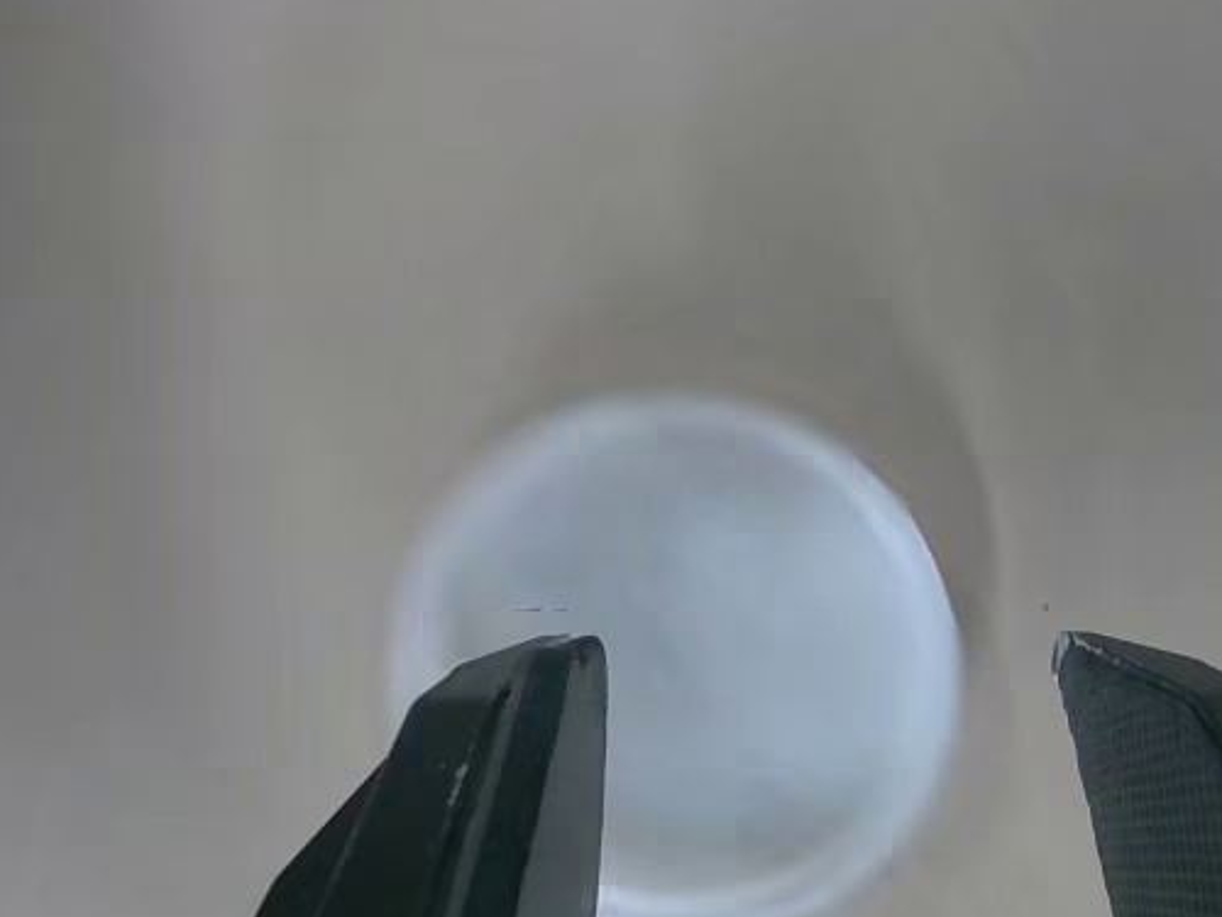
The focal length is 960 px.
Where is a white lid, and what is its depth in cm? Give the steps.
Pixel: (761, 590)
Opposite edges: (494, 454), (887, 857)
Apparent size = sqrt((887 - 494)^2 + (857 - 454)^2) = 563 px
True size: about 7.3 cm
Distance = focal length * true size / apparent size = 960 * 7.3 / 563 = 12.4 cm
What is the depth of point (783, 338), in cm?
12.7
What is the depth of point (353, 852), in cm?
6.3
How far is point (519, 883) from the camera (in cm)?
6.3
